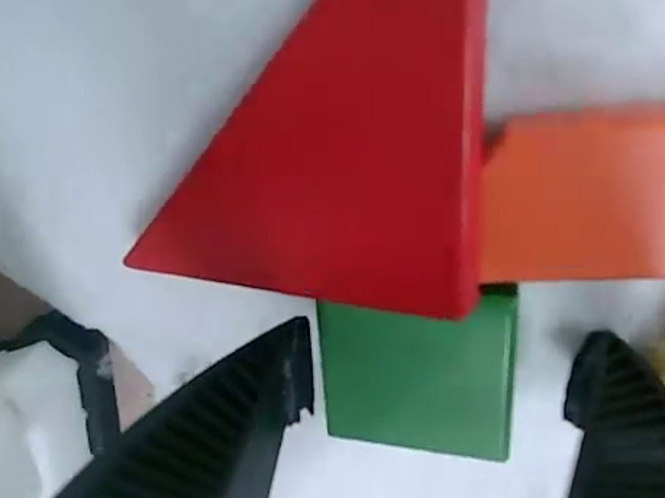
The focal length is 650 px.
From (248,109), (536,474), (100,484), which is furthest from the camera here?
(536,474)

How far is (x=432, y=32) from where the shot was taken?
9.4 cm

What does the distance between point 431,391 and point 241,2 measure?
77 mm

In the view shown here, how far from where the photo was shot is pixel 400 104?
0.100 metres

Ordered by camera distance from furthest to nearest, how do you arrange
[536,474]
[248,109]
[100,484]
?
[536,474]
[248,109]
[100,484]

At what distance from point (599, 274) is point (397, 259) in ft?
0.107

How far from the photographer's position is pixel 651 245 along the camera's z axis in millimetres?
101

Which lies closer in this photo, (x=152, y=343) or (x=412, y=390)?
(x=412, y=390)

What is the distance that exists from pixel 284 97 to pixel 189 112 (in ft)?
0.067

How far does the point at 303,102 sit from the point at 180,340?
0.211ft

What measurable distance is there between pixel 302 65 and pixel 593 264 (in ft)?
0.185

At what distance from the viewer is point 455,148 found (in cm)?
9.9

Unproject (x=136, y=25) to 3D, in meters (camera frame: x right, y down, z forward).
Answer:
(-0.033, -0.038, 0.112)

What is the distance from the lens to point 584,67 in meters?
0.097

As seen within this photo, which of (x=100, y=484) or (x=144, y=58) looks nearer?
(x=100, y=484)

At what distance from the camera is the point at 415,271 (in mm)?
108

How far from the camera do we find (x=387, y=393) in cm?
12.7

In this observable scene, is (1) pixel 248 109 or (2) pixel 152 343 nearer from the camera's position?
(1) pixel 248 109

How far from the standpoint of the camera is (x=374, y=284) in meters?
0.112

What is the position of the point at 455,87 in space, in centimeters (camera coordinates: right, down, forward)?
(1.8, -2.4, 9.6)

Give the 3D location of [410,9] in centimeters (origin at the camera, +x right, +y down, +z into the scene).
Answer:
(1.1, -3.5, 9.5)

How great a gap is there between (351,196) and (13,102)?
6.9 centimetres

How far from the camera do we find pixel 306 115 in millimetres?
107
